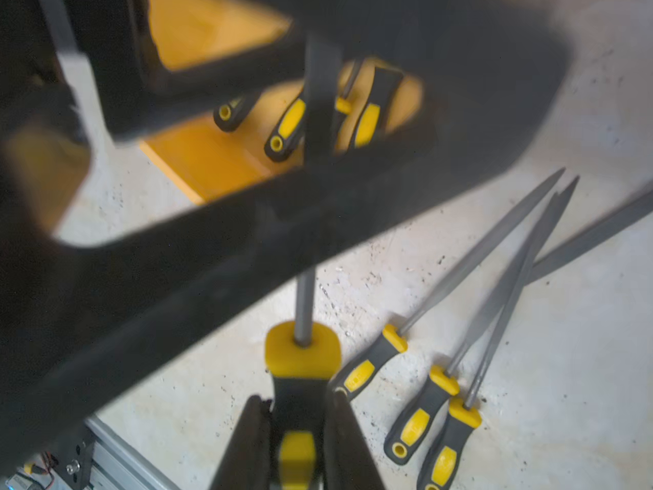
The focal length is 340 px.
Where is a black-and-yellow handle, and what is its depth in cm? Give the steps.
Location: (410, 427)
Endpoints: (388, 457), (447, 376)
Apparent size = √((447 - 388)² + (457 - 376)²) = 100 px
Real size ≈ 5.9 cm
Distance from the camera = focal length · real size / apparent size = 340 · 5.9 / 100 = 20.1 cm
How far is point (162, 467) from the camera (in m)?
0.311
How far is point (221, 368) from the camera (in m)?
0.267
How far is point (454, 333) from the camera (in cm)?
19.3
